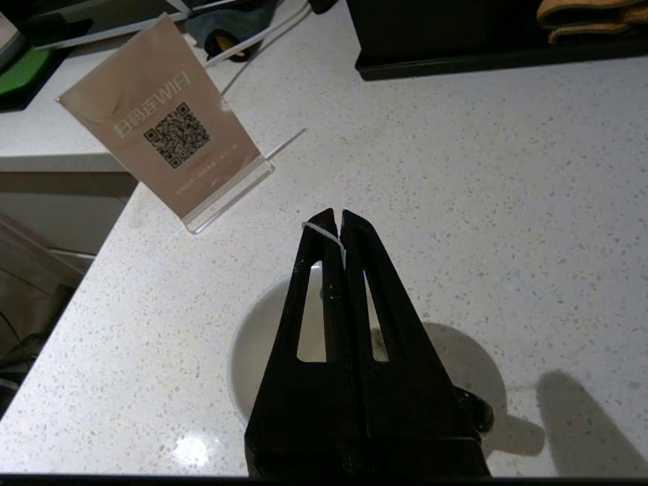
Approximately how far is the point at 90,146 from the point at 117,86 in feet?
1.009

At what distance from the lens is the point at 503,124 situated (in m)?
0.350

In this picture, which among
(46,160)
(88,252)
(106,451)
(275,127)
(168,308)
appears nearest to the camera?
(106,451)

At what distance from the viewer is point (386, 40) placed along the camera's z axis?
1.298ft

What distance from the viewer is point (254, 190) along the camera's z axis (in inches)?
16.03

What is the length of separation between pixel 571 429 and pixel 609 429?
17 millimetres

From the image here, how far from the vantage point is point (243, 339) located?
0.217 m

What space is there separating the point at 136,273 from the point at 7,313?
135.2cm

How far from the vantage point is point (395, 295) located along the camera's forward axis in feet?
0.317

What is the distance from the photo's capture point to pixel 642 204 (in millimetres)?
280

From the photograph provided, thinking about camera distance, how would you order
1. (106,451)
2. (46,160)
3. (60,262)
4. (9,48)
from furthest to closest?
1. (60,262)
2. (9,48)
3. (46,160)
4. (106,451)

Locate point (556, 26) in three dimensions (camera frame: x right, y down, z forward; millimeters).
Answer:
(185, -172, 360)

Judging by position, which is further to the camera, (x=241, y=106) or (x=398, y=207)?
(x=241, y=106)

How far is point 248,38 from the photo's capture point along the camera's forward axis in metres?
0.535

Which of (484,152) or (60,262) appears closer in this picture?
(484,152)

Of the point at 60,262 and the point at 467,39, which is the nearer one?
the point at 467,39

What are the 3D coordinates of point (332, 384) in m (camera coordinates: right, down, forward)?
(0.001, 0.025, 0.078)

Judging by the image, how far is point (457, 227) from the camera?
31.6cm

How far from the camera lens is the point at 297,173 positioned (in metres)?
0.400

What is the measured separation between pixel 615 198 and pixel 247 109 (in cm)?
35.1

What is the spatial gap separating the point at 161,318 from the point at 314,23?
0.382m

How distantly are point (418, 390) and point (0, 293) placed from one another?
5.546 ft

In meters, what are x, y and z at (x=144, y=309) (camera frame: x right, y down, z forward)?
(-0.157, 0.058, 0.377)
